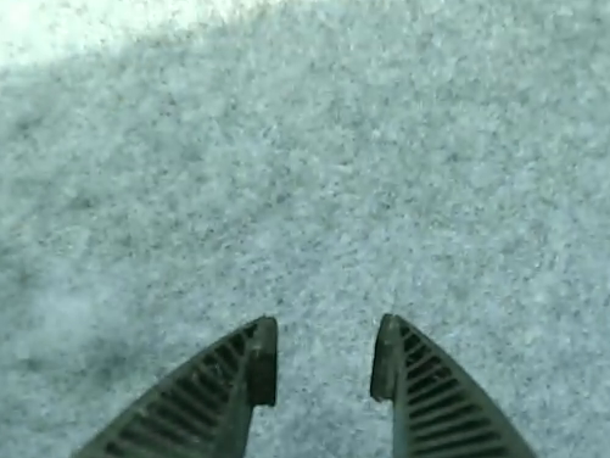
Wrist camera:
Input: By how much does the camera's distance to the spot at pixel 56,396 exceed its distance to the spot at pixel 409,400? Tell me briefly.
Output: Close to 0.035 m.
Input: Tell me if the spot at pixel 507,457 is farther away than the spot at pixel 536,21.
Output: No.
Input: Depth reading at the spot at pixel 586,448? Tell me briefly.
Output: The depth is 0.148 m.
